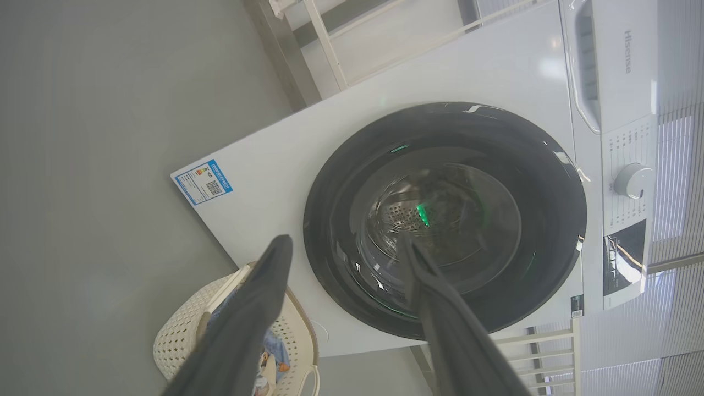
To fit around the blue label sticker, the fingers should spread 6.4 cm.
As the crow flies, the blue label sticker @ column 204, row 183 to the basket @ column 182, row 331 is 26.0 cm.
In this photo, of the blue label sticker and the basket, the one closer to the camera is the basket.
